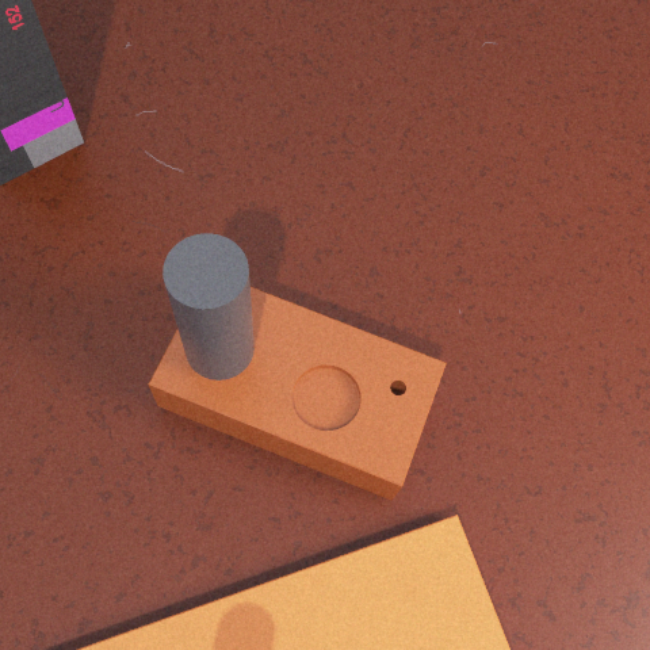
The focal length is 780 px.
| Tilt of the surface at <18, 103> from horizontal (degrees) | 90 |
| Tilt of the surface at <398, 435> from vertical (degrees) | 90 |
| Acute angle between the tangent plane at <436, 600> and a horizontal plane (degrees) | 0 |
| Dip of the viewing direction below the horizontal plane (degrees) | 67 |
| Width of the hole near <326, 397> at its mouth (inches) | 1.0 |
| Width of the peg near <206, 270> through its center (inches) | 1.0 |
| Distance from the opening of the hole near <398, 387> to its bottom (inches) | 0.4 |
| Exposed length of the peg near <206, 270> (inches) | 2.5 |
